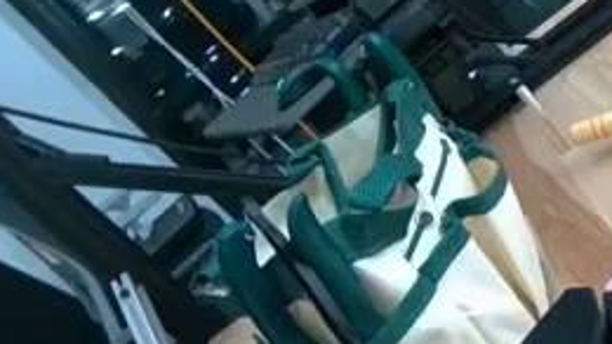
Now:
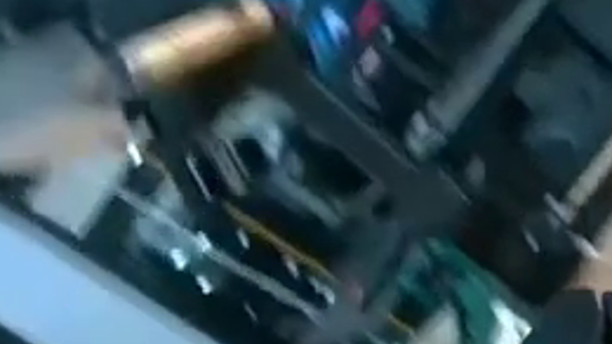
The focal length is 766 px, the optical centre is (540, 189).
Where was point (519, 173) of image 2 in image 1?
[472, 11]
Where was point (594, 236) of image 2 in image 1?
[537, 87]
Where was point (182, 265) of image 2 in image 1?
[94, 17]
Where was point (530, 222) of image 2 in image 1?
[476, 59]
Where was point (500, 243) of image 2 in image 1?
[441, 70]
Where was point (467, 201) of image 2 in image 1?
[418, 17]
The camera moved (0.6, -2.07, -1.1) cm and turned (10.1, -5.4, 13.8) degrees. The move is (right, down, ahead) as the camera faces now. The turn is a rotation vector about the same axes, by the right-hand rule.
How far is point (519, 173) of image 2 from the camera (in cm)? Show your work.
Match in image 1: (472, 11)
Lens distortion: small
Corrected for the turn = (472, 11) rotated by (-10.1, 5.4, -13.8) degrees = (521, 161)
Shift in y = 161 - 173 = -12 px
Pixels from centre = 161 - 189 = -28 px
Depth = (focal length * move down - pixels from centre * move ahead) / shift = (766 * (-2.07) - (-28) * (-1.1)) / (-12) = (-1585.62 - 30.8) / (-12) = -1616.42 / (-12) = 134.7 cm
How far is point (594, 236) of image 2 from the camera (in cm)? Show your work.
Match in image 1: (537, 87)
Lens distortion: small
Corrected for the turn = (537, 87) rotated by (-10.1, 5.4, -13.8) degrees = (601, 216)
Shift in y = 216 - 236 = -20 px
Pixels from centre = 216 - 189 = 27 px
Depth = (focal length * move down - pixels from centre * move ahead) / shift = (766 * (-2.07) - 27 * (-1.1)) / (-20) = (-1585.62 - (-29.7)) / (-20) = -1555.92 / (-20) = 77.8 cm
